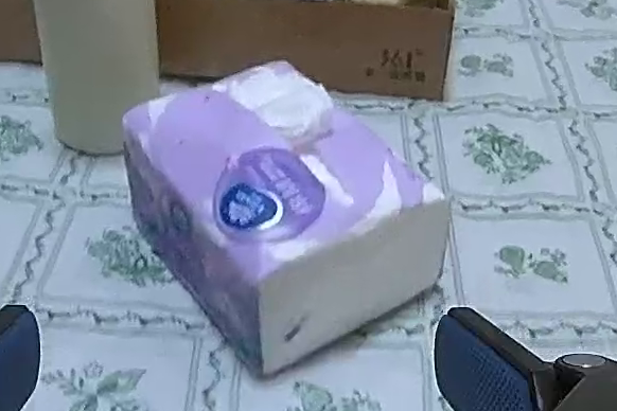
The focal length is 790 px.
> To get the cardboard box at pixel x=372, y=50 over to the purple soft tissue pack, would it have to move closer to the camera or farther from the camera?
closer
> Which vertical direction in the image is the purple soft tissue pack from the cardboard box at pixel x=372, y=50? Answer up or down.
down
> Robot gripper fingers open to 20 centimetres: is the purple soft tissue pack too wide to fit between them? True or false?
false
